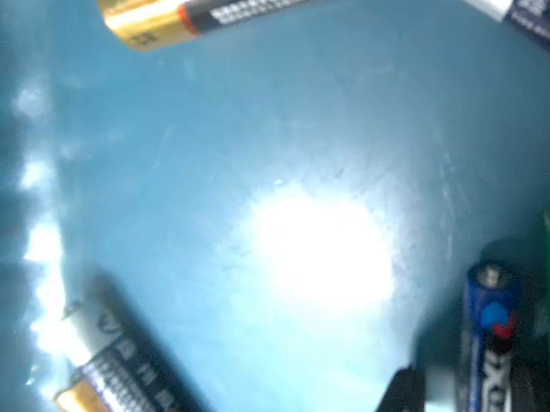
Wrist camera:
(1) Say the depth of the dark blue battery at pixel column 483, row 355.
A. 29 cm
B. 16 cm
C. 8 cm
Solution: C
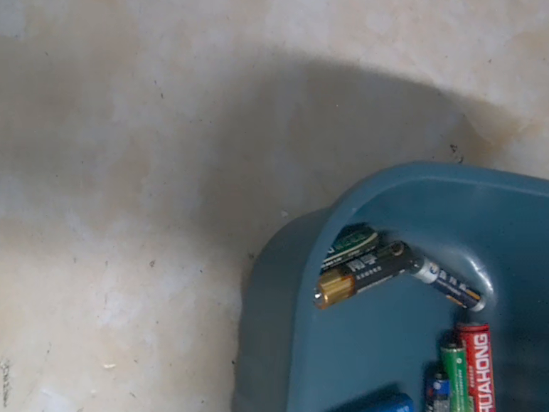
(2) Say the depth of the spot at column 141, row 49.
A. 35 cm
B. 20 cm
C. 64 cm
D. 11 cm
Solution: B
